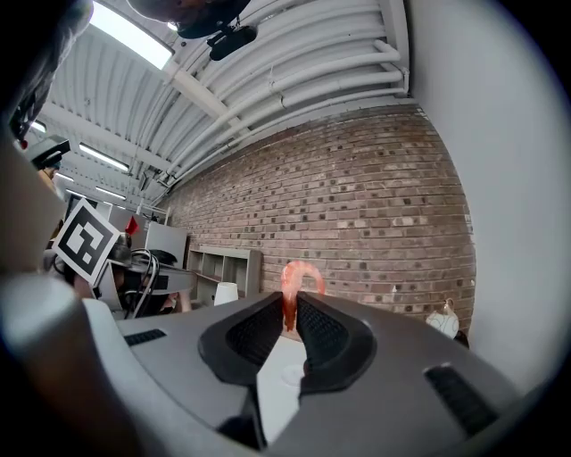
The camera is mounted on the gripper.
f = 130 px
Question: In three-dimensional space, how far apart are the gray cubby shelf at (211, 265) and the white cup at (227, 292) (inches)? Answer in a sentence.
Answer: I get 23in.

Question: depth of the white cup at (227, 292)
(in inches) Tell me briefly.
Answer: Approximately 27in.

